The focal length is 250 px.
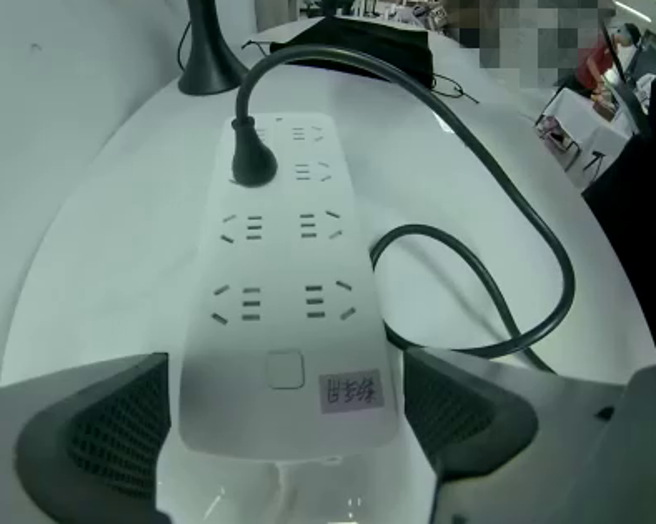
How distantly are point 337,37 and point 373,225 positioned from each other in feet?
1.40

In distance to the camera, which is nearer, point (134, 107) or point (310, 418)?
point (310, 418)

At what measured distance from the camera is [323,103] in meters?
0.25

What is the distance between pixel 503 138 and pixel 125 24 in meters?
0.48

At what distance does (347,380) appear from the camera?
0.339 ft

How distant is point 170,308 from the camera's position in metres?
0.13

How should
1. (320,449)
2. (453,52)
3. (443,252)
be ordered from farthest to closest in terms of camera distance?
(453,52), (443,252), (320,449)

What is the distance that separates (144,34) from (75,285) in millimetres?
317

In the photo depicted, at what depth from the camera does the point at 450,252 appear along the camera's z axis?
17.7 cm

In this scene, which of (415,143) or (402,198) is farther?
(415,143)

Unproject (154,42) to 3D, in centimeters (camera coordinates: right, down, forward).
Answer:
(-22.2, -29.0, 20.9)

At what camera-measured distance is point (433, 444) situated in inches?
2.87

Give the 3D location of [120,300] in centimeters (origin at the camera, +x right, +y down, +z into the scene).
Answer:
(-12.5, 2.7, 12.4)

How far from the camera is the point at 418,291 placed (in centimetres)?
15.8

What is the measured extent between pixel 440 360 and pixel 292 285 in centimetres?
7.1

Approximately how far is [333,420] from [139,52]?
0.41 meters

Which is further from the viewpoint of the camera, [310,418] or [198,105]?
[198,105]

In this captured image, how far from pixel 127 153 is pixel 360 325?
0.25 metres

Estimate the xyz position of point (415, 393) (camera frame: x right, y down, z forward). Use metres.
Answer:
(0.032, 0.047, 0.085)

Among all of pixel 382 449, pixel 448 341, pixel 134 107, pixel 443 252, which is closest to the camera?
pixel 382 449

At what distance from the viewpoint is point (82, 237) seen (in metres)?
0.14

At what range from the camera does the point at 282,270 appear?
12.3 centimetres

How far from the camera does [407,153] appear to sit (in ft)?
0.74
